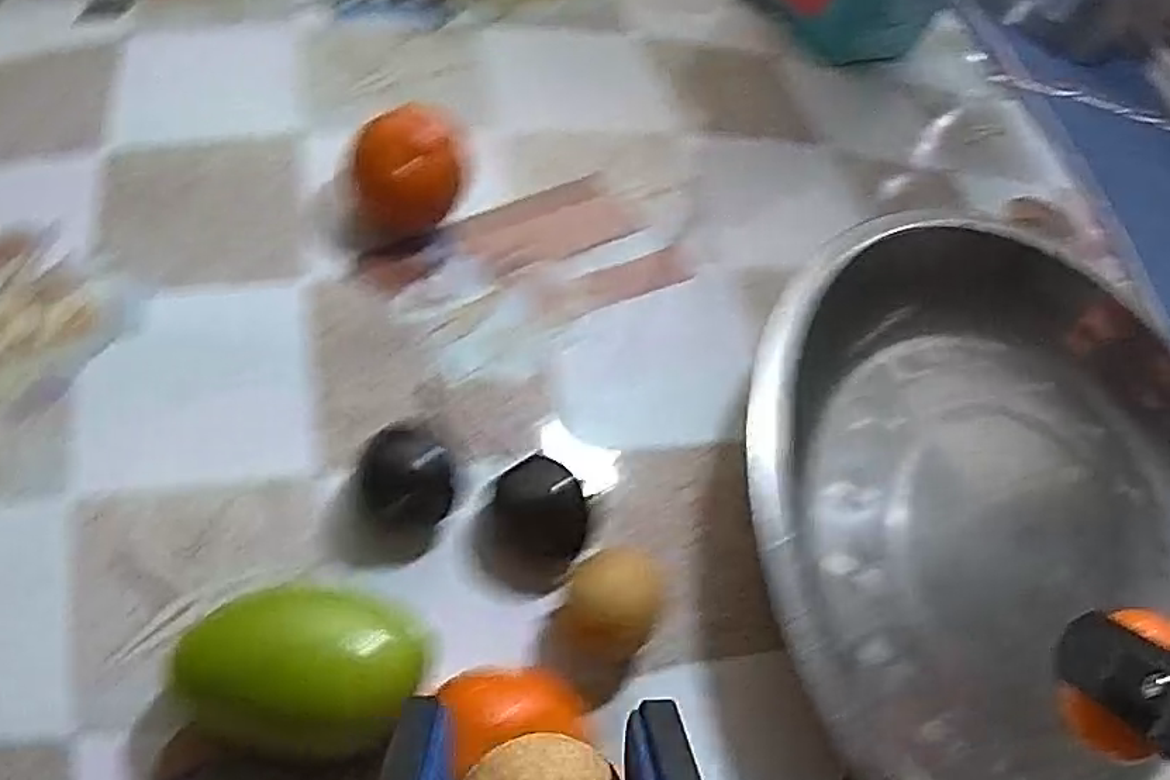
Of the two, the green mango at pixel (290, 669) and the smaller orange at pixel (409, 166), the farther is the smaller orange.
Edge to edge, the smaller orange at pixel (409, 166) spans 32 millimeters.
